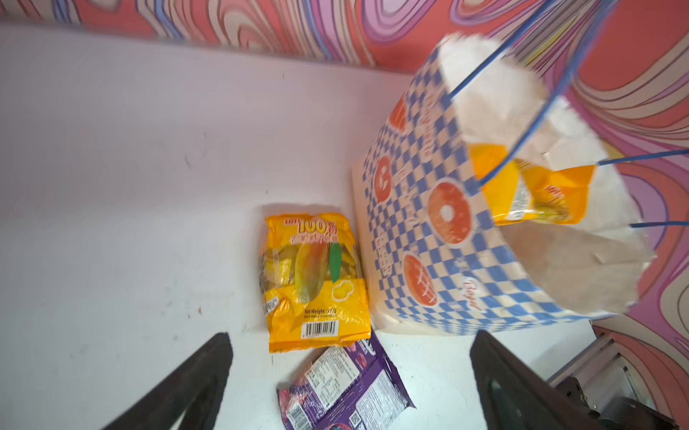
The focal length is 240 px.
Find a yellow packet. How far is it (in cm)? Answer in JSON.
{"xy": [312, 281], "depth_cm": 30.7}
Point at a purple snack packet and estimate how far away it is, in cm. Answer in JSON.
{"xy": [350, 391], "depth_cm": 31.5}
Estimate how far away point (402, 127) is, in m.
0.249
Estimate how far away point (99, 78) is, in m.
0.344
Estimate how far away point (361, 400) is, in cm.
31.5
